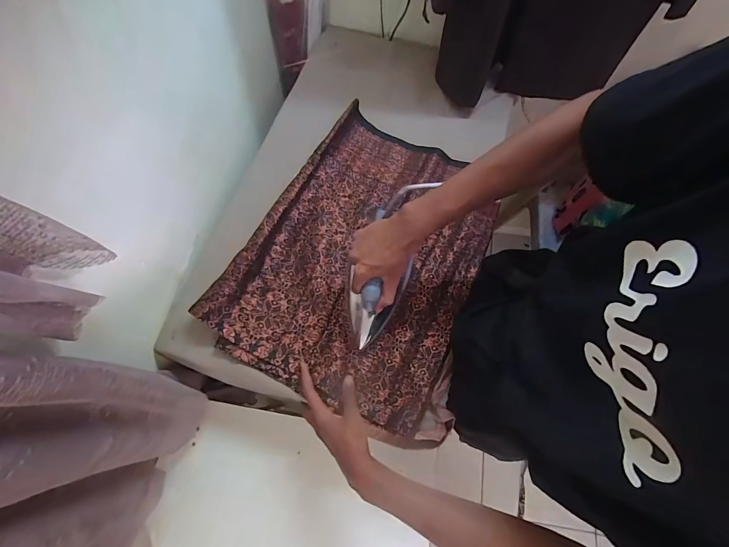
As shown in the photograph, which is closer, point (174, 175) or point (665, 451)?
point (665, 451)

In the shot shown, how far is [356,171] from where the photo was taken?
67.4 cm

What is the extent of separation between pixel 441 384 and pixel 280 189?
0.69 metres

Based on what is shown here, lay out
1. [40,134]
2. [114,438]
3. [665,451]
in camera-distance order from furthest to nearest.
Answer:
[40,134] > [114,438] > [665,451]

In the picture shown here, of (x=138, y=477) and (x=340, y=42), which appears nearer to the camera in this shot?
(x=138, y=477)

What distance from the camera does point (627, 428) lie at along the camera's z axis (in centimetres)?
24.2

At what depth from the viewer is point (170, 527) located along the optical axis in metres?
0.67

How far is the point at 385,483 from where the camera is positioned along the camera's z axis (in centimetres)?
41.4

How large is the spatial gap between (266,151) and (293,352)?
0.57 metres

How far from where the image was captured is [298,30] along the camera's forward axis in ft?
2.62

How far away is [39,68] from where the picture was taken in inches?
25.48

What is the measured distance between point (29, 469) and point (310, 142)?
0.77 metres

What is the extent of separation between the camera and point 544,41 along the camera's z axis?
30.20 inches

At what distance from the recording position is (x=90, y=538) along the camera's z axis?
0.40m

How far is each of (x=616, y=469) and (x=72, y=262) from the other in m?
0.50

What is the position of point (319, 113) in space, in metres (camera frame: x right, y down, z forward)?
(-0.107, -0.378, 0.797)

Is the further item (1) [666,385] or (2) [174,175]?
(2) [174,175]

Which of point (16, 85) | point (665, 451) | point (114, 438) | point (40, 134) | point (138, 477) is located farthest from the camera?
point (40, 134)

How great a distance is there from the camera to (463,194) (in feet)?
1.40

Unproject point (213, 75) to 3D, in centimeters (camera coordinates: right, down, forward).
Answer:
(-33.2, -43.5, 74.2)

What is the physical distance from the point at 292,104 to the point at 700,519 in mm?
880

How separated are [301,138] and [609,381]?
2.647ft

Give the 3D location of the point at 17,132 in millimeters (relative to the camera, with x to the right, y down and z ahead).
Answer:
(-715, -290, 696)
